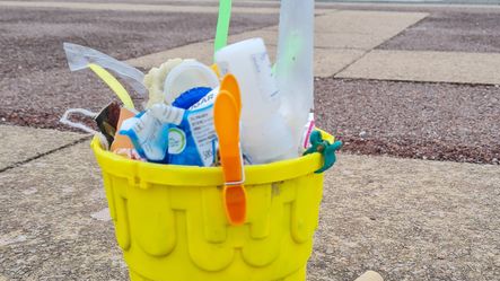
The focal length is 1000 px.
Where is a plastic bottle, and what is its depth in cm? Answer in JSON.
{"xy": [257, 103], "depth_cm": 82.0}
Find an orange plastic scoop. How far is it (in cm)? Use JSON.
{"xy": [230, 155], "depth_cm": 77.1}
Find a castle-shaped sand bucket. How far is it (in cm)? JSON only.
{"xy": [213, 254], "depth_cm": 83.7}
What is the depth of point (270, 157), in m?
0.842
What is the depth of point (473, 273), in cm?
108.6
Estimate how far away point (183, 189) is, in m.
0.808
